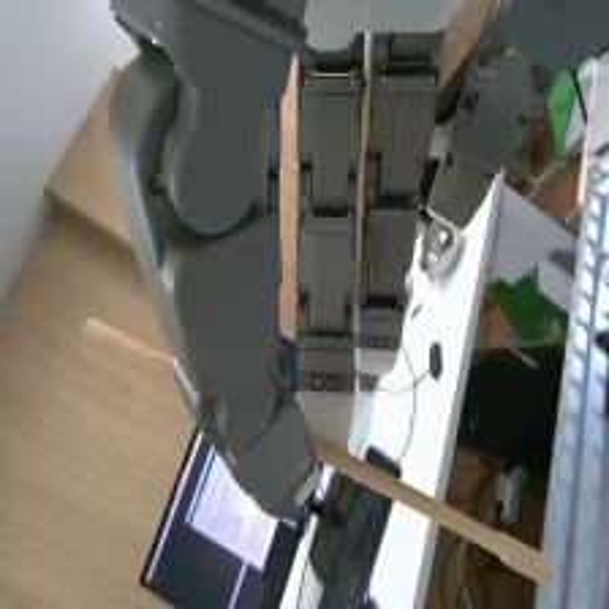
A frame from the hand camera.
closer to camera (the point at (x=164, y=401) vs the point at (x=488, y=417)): The point at (x=488, y=417)
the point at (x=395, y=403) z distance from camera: 85.5 cm
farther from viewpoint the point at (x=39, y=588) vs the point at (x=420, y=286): The point at (x=39, y=588)
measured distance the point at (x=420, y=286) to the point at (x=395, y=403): 24.6 cm
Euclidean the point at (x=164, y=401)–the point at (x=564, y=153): 246.5 cm
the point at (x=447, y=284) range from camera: 82.1 cm
